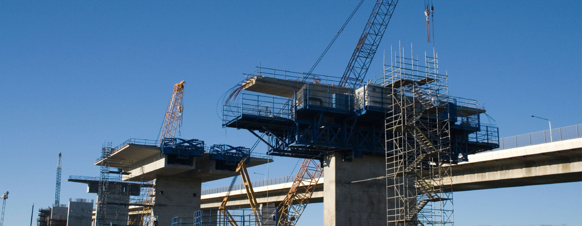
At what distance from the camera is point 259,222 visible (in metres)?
50.4

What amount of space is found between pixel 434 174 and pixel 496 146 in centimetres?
771

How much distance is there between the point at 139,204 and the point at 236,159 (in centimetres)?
1377

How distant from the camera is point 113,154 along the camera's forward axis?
75.8 meters

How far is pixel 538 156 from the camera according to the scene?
176 ft

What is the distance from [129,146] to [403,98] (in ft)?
118

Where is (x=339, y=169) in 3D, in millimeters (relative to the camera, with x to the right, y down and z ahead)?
(3527, 4137, 46312)

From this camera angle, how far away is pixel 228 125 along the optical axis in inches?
1832

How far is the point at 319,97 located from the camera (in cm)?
4638

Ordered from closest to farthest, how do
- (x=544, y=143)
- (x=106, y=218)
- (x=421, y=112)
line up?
1. (x=421, y=112)
2. (x=544, y=143)
3. (x=106, y=218)

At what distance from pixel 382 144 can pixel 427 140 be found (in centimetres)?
589

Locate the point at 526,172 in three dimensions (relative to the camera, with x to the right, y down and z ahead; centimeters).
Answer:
(2065, 525, 5594)

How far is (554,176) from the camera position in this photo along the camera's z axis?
179 ft

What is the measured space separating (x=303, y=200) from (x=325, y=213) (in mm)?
17262

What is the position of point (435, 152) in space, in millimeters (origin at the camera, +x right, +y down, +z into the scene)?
(9519, 2584, 42031)

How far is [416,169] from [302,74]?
1207 cm

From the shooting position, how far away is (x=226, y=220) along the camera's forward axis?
46.7 meters

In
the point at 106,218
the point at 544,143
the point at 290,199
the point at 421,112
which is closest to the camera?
the point at 421,112

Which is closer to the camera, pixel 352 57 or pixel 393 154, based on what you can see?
pixel 393 154

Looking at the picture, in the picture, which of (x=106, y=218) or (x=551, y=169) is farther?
(x=106, y=218)

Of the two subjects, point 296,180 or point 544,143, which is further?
point 296,180

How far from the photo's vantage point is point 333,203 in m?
45.2

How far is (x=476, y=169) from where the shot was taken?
202ft
